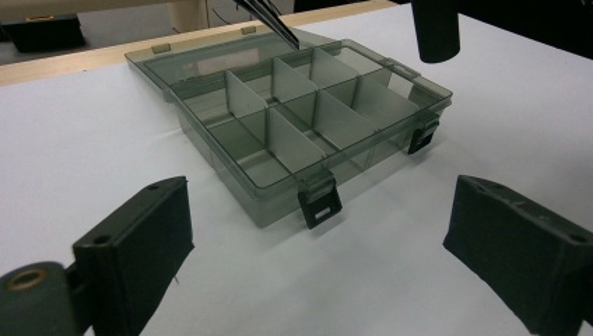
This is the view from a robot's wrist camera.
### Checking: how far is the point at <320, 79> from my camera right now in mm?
308

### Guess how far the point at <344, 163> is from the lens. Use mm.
205

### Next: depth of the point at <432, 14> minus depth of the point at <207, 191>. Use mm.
-45

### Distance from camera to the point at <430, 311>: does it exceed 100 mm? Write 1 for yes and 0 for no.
1

